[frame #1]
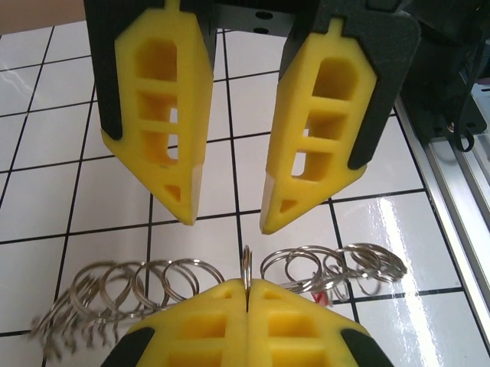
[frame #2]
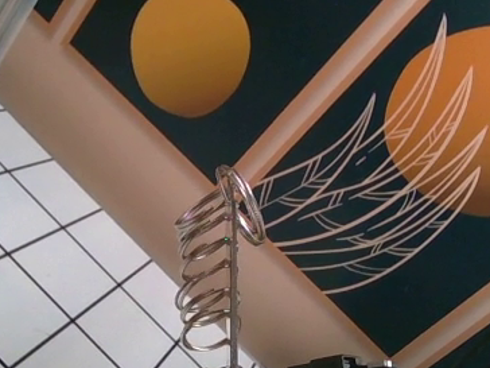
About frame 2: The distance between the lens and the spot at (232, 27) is 72.6 cm.
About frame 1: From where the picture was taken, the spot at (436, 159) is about 32.8 cm away.
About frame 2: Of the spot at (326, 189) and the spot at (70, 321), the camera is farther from the spot at (326, 189).
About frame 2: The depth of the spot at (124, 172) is 81.2 cm.
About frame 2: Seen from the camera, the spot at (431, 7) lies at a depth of 65.0 cm.
